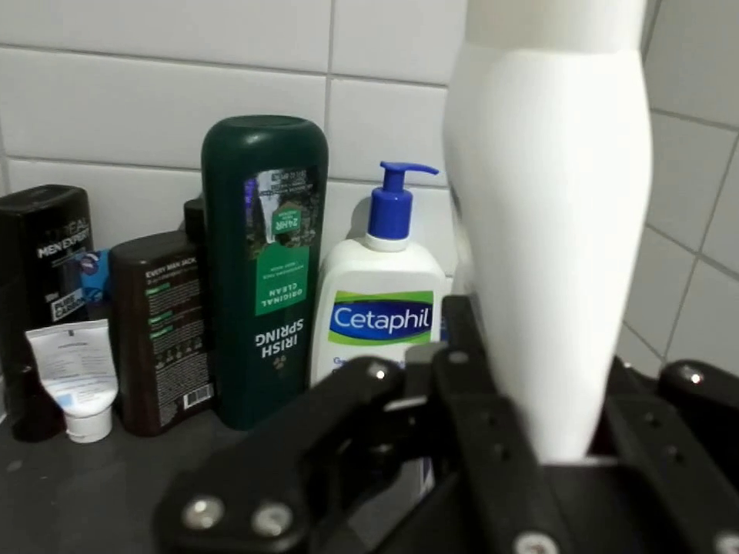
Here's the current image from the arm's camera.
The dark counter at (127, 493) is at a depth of 0.374 m.
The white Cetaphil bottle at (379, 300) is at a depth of 0.404 m.
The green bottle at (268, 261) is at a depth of 0.380 m.
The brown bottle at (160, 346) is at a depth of 0.397 m.
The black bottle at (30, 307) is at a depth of 0.376 m.
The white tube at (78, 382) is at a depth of 0.400 m.
